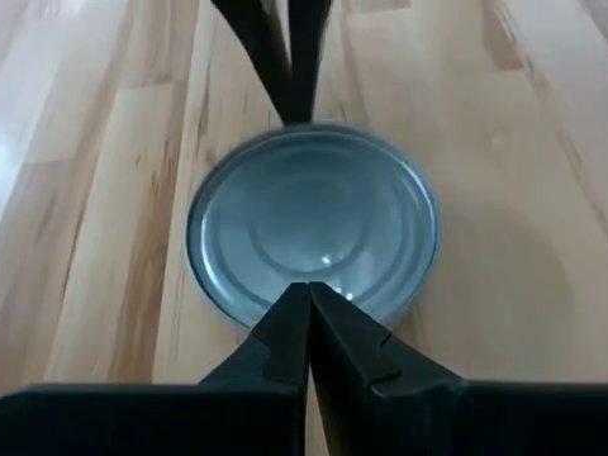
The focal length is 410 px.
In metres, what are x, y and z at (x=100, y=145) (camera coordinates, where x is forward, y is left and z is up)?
(0.210, 0.108, 0.044)

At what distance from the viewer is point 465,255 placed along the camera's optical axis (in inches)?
6.53

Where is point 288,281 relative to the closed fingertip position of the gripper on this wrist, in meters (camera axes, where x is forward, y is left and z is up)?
(0.023, 0.007, 0.003)

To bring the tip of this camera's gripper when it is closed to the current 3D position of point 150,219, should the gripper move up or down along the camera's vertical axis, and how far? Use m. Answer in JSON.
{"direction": "up", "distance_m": 0.024}

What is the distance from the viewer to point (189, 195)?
0.622 ft

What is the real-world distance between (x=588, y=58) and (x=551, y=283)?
13.1 centimetres

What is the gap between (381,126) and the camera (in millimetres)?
203

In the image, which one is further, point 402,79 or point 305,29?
point 402,79

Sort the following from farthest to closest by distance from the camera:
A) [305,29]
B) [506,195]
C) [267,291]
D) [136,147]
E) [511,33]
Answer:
1. [511,33]
2. [136,147]
3. [506,195]
4. [305,29]
5. [267,291]

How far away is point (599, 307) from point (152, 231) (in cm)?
17.8

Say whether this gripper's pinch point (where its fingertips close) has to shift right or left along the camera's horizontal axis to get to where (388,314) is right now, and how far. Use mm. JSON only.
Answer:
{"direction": "right", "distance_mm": 23}

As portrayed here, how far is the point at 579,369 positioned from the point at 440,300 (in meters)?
0.048

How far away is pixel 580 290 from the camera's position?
0.513 ft

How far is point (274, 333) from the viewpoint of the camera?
2.90 inches

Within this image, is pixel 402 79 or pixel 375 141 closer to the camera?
pixel 375 141

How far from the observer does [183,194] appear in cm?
19.0

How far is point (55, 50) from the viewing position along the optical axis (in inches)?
10.12

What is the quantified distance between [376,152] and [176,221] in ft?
0.306

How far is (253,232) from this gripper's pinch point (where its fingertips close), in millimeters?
41

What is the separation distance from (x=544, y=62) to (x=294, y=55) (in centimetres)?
13.8

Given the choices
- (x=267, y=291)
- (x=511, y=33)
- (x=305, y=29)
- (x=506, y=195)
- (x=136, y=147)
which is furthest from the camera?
(x=511, y=33)

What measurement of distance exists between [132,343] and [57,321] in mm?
36

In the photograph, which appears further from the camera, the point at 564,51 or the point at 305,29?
the point at 564,51

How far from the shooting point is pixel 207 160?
200mm

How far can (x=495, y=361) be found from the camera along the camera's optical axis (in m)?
0.145

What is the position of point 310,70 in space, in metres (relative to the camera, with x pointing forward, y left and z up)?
(0.166, -0.003, 0.064)

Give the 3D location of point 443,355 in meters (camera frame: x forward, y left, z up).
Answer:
(0.147, -0.049, -0.045)
